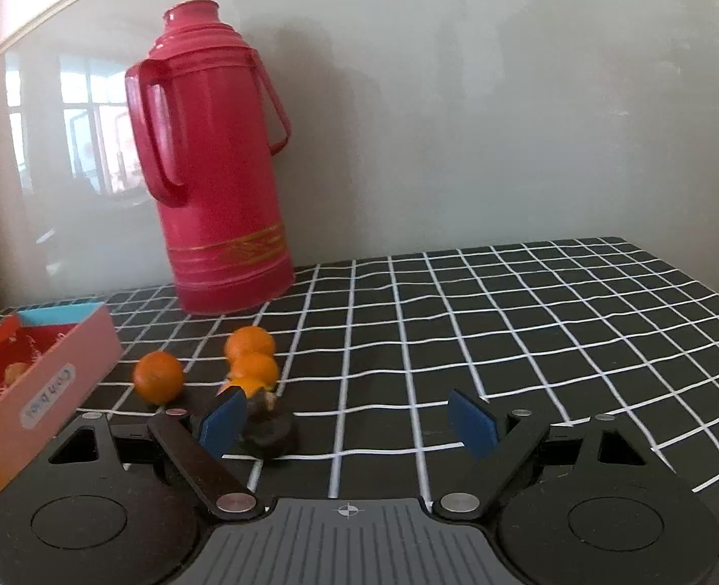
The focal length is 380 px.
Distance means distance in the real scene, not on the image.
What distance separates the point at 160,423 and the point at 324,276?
377 millimetres

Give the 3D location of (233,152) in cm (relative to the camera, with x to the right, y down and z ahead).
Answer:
(-12.3, -13.9, 34.4)

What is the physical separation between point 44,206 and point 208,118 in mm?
434

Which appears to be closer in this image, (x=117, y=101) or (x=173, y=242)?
(x=173, y=242)

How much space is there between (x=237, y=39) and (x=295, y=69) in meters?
0.117

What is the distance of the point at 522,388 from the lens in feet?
0.743

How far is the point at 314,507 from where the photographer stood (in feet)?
0.184

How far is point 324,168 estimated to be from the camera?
47.3cm

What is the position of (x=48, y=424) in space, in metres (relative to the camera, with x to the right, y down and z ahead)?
(-0.235, 0.099, 0.203)

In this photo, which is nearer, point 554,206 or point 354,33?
point 354,33

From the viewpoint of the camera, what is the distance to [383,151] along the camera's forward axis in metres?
0.465

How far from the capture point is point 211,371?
286 millimetres

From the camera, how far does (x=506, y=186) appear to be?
1.564ft

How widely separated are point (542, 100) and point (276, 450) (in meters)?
0.518

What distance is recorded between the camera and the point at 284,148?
46.2 cm

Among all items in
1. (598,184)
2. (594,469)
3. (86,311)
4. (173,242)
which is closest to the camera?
(594,469)

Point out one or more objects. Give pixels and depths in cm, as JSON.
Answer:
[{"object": "black checked tablecloth", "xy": [528, 336], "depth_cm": 28.2}, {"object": "box", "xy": [43, 397], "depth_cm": 20.4}, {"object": "dark fruit", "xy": [270, 436], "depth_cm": 19.3}, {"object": "oranges", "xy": [159, 375], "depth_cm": 23.9}]

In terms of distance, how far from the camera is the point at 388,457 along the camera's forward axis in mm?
191
